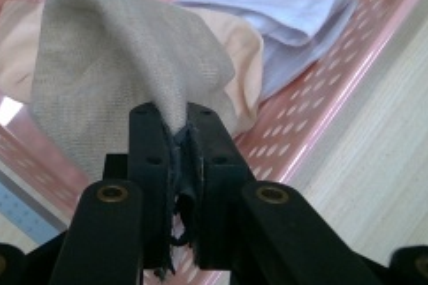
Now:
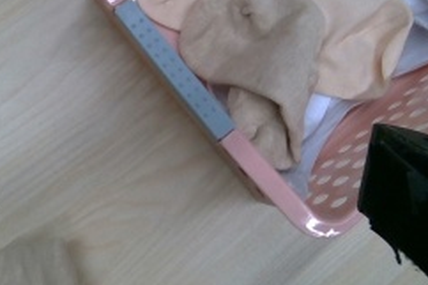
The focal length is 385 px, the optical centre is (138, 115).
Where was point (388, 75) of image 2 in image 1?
[252, 103]
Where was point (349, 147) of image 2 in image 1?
hidden
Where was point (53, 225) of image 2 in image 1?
out of view
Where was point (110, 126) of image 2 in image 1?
out of view
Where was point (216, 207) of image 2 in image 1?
hidden
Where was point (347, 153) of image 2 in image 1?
hidden
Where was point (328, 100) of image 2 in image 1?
hidden
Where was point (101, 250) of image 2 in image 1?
out of view
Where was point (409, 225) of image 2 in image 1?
on the gripper
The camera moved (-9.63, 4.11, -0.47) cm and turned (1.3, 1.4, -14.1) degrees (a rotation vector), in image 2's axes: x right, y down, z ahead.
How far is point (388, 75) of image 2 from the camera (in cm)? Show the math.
Match in image 1: (252, 103)
Lens distortion: small
With the camera's turn undone = (252, 103) rotated by (-1.3, -1.4, 14.1) degrees = (240, 139)
Disparity in x = 240 - 388 = -148 px
Pixels from centre = 240 - 138 = 102 px
Depth = (focal length * move right - pixels from centre * move ahead) / disparity = (385 * (-9.63) - 102 * (-0.47)) / (-148) = (-3707.55 - (-47.94)) / (-148) = -3659.61 / (-148) = 24.7 cm
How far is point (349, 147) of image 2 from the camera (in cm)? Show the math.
Match in image 1: hidden, so can't triangulate
Estimated depth ~ 23.6 cm
